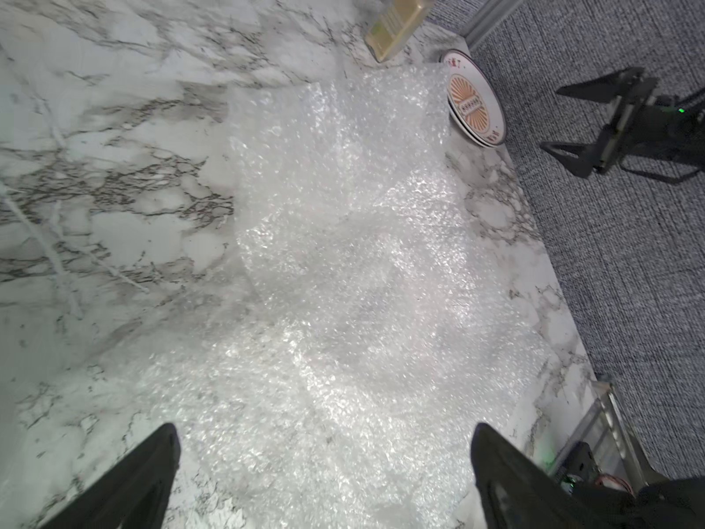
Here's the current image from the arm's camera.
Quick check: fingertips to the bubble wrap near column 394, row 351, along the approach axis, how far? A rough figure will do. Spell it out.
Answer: Seventeen centimetres
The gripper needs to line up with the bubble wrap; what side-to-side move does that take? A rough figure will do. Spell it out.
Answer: Right by eight centimetres
